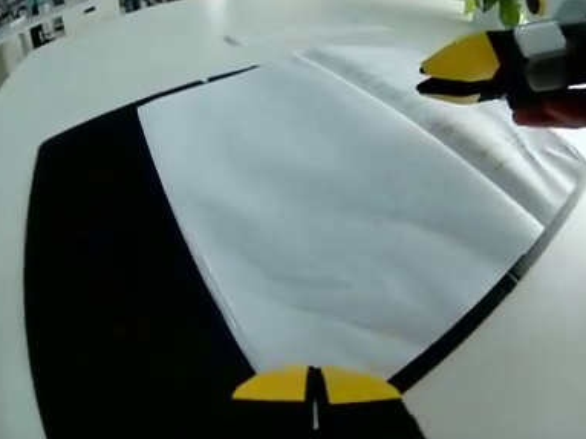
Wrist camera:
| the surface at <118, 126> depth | 25 centimetres. |
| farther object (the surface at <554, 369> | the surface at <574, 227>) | The surface at <574, 227>. |
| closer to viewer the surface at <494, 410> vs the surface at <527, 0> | The surface at <494, 410>. |
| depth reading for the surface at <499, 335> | 13 centimetres. |
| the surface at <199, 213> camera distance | 18 centimetres. |
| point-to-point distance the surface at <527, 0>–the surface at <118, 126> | 37 centimetres. |
